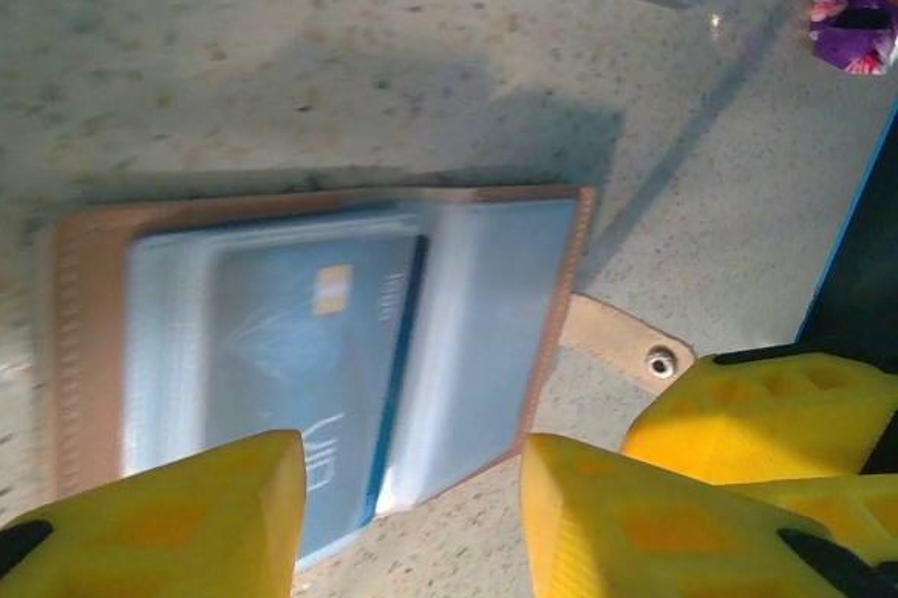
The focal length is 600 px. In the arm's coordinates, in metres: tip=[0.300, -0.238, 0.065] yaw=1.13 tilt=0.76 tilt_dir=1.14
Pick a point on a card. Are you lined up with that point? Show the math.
Card: pixel (303, 368)
Where the gripper would land if lowered straight down: (270, 348)
Error right in the image: about 0.007 m
Error up in the image: about -0.009 m
Image right, in the arm's axes = (cos(yaw), sin(yaw)) = (cos(1.13), sin(1.13)) = (0.427, 0.904)
Image up, in the arm's axes = (-sin(yaw), cos(yaw)) = (-0.904, 0.427)
Move = error right * image right + error up * image up = 0.007 * (0.427, 0.904) + (-0.009) * (-0.904, 0.427) = (0.011, 0.002) m
Target = tip + move = (0.300, -0.238) + (0.011, 0.002) = (0.311, -0.236) m
Length of the move = sqrt(0.011^2 + 0.002^2) = 0.011 m
Lined up (within 0.02 m)? 0.011 < 0.02, so yes
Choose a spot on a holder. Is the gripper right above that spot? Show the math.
Holder: pixel (489, 322)
Where the gripper would land if lowered straight down: (270, 348)
Error right in the image: about 0.069 m
Error up in the image: about -0.027 m (measured parallel to the ground, though from here the point appears above the landing spot)
Image right, in the arm's axes = (cos(yaw), sin(yaw)) = (cos(1.13), sin(1.13)) = (0.427, 0.904)
Image up, in the arm's axes = (-sin(yaw), cos(yaw)) = (-0.904, 0.427)
Move = error right * image right + error up * image up = 0.069 * (0.427, 0.904) + (-0.027) * (-0.904, 0.427) = (0.054, 0.051) m
Target = tip + move = (0.300, -0.238) + (0.054, 0.051) = (0.354, -0.187) m
Length of the move = sqrt(0.054^2 + 0.051^2) = 0.074 m
Lined up (within 0.02 m)? 0.074 >= 0.02, so no
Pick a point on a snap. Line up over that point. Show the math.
Snap: pixel (628, 342)
Where the gripper would land if lowered straight down: (270, 348)
Error right in the image: about 0.126 m
Error up in the image: about -0.054 m
Image right, in the arm's axes = (cos(yaw), sin(yaw)) = (cos(1.13), sin(1.13)) = (0.427, 0.904)
Image up, in the arm's axes = (-sin(yaw), cos(yaw)) = (-0.904, 0.427)
Move = error right * image right + error up * image up = 0.126 * (0.427, 0.904) + (-0.054) * (-0.904, 0.427) = (0.103, 0.091) m
Target = tip + move = (0.300, -0.238) + (0.103, 0.091) = (0.403, -0.147) m
Length of the move = sqrt(0.103^2 + 0.091^2) = 0.137 m
Lined up to begin with (within 0.02 m)? 0.137 >= 0.02, so no
